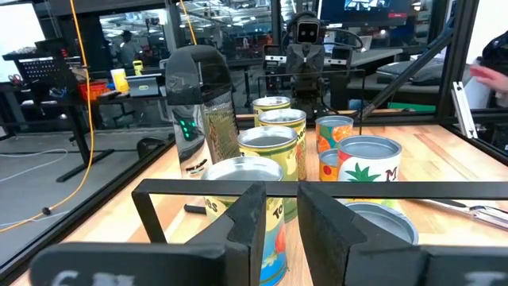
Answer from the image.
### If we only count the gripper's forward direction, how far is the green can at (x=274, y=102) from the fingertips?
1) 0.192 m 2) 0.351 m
2)

